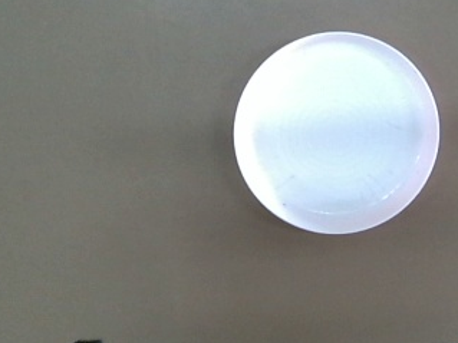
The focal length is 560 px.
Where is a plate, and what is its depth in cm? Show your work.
Pixel: (336, 132)
Opposite edges: (234, 132), (438, 132)
Size in the image = 438 - 234 = 204 px
Real size ≈ 18.5 cm
Distance from the camera = focal length × real size / size in the image = 560 × 18.5 / 204 = 50.8 cm
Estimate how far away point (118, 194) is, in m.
0.530
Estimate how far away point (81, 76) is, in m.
0.505
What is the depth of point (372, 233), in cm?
54.1
